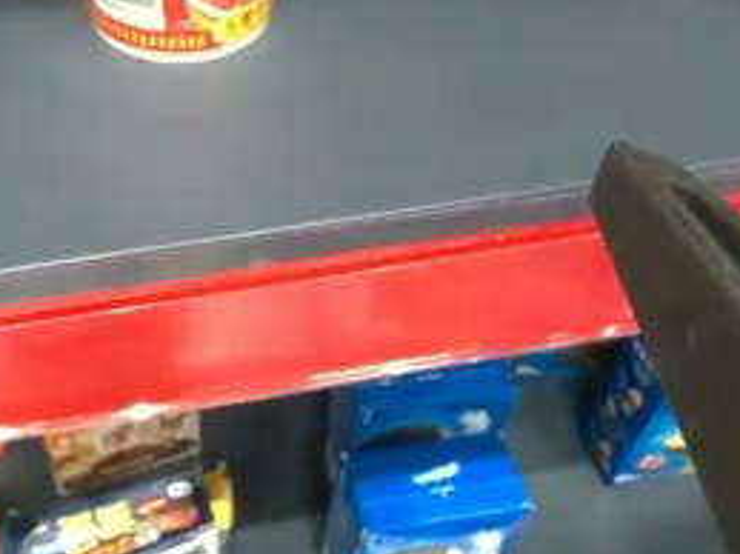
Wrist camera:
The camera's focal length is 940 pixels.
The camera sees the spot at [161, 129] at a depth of 273 mm.
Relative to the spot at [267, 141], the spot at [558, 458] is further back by 395 mm.
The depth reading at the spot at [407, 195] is 270 mm.
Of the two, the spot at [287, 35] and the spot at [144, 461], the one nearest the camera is the spot at [287, 35].
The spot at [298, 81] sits 296 mm from the camera.
